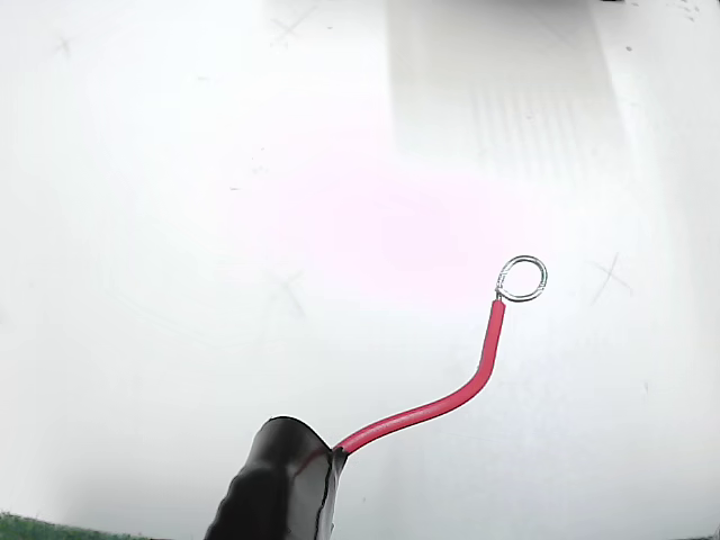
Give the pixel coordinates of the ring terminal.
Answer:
[522, 279]

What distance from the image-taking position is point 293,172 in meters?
0.28

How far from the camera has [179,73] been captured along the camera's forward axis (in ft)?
0.98

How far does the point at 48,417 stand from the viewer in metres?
0.23

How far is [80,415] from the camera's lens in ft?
0.77

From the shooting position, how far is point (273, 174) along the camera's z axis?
0.903 ft

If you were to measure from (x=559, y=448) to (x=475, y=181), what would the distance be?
0.10 meters

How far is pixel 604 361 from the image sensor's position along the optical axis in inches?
9.59

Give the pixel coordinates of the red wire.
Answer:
(450, 401)

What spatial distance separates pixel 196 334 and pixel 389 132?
0.336 feet

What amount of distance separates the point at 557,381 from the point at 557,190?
0.07 m

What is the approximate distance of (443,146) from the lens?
28.0cm

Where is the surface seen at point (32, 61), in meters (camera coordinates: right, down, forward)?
(-0.160, -0.097, 0.307)

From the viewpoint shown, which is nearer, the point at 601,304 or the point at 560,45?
the point at 601,304

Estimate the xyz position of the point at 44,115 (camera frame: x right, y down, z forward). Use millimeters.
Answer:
(-142, -67, 292)

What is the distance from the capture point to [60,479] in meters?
0.23

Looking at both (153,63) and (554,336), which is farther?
(153,63)

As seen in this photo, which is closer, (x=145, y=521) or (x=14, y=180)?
(x=145, y=521)

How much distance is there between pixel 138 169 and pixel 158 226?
28 millimetres
